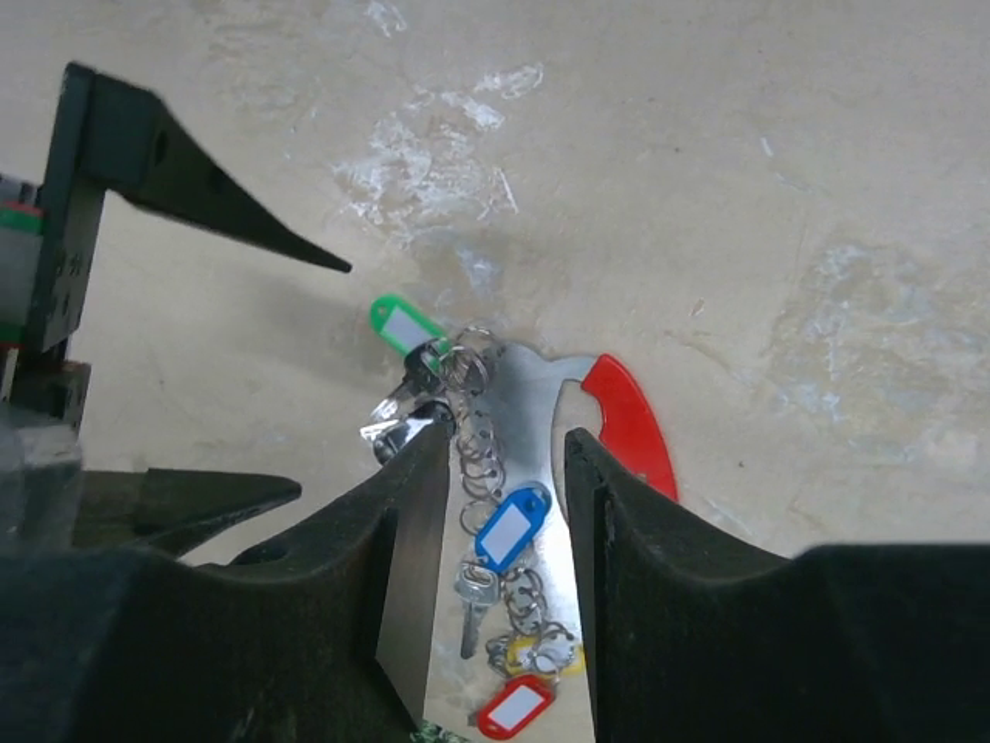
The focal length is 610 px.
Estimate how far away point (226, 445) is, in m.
0.343
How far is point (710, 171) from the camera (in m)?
0.265
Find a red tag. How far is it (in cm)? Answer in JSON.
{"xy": [520, 703], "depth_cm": 31.0}
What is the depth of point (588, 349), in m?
0.286
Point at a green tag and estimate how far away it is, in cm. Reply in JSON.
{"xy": [396, 321], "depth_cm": 30.9}
